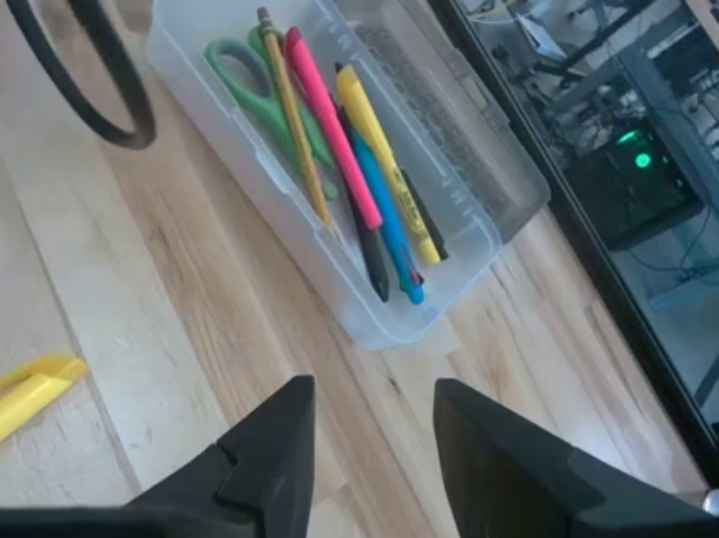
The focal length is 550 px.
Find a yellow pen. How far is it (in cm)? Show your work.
Pixel: (351, 92)
Endpoints: (337, 65), (436, 262)
Size in the image = sqrt((436 - 337)^2 + (262 - 65)^2) = 220 px
Physical size: about 13.9 cm
Distance from the camera = focal length * physical size / size in the image = 550 * 13.9 / 220 = 34.8 cm
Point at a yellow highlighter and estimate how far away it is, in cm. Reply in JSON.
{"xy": [25, 391], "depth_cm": 18.1}
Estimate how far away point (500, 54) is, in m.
3.099
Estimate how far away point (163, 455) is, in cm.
20.9
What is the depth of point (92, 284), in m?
0.221
